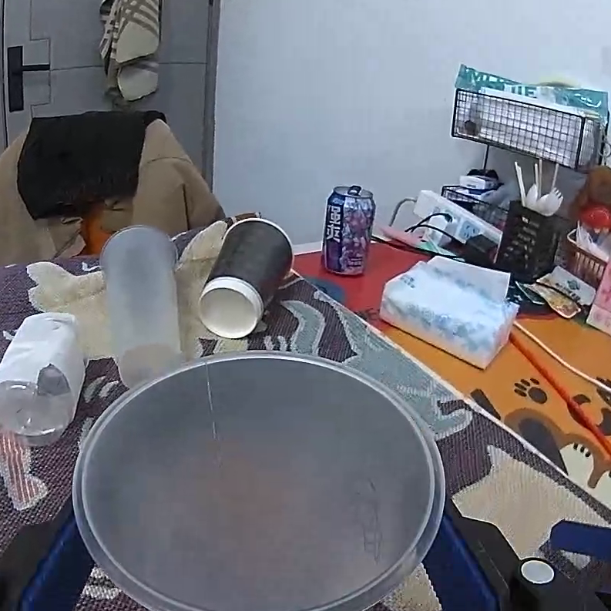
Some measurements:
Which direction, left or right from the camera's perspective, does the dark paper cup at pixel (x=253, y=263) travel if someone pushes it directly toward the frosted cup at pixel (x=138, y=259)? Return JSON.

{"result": "left"}

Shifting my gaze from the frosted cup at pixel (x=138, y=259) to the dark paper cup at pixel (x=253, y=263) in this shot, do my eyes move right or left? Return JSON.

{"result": "right"}

